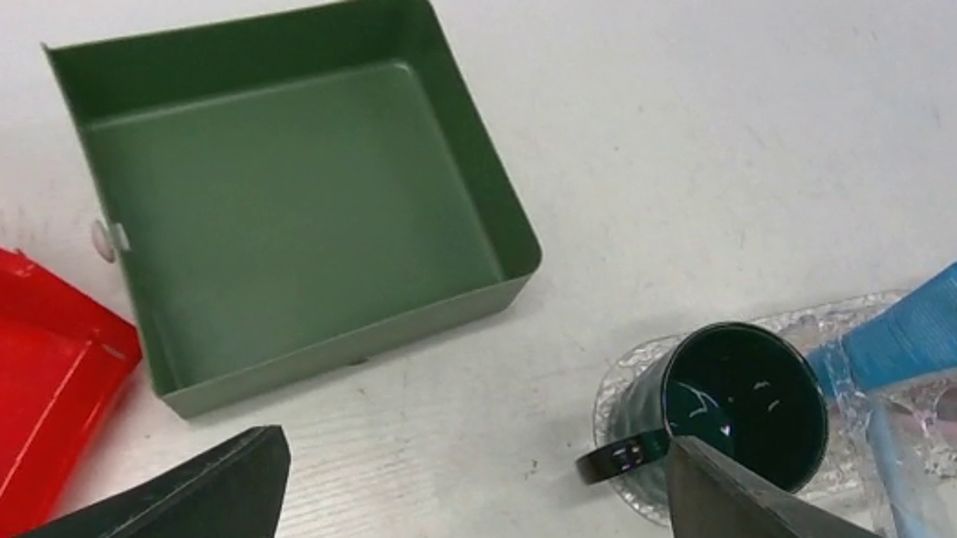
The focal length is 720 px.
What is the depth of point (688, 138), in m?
0.488
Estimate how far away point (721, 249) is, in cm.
46.9
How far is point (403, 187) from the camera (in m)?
0.428
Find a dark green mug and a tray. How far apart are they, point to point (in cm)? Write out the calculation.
Dark green mug: pixel (734, 387), depth ≈ 39.7 cm
Tray: pixel (311, 207), depth ≈ 41.3 cm
Difference in the image plane ≈ 25.9 cm
Depth difference = 41.3 − 39.7 = 1.6 cm
Distance = √(difference in the image plane² + depth difference²) = √(25.9² + 1.6²) = 25.9 cm
